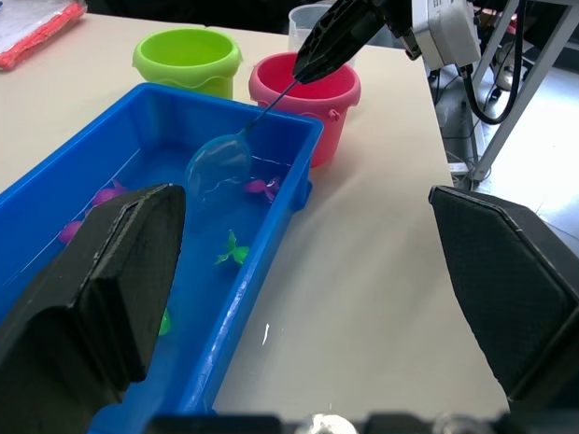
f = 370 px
1. what is distance of point x=436, y=143 to the camera
(1) 12 inches (2) 46 inches (3) 29 inches (4) 19 inches
4
2. How far back from the lens is point x=314, y=272?
(1) 8 inches (2) 5 inches (3) 13 inches
3
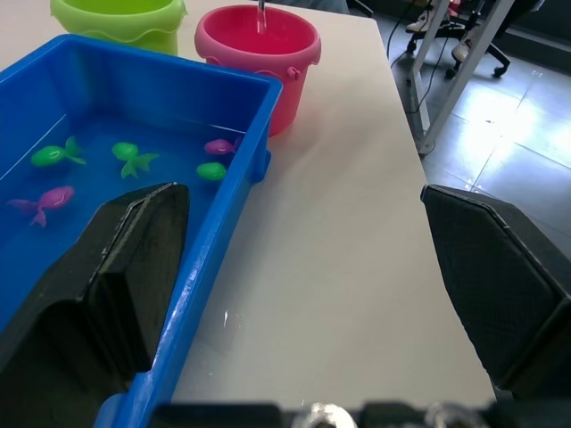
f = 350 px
3. what is distance of point x=351, y=123 to the camera
(1) 36 inches (2) 75 inches (3) 17 inches (4) 157 inches
3
4. How far back from the lens is point x=308, y=135?
(1) 16 inches (2) 7 inches
1
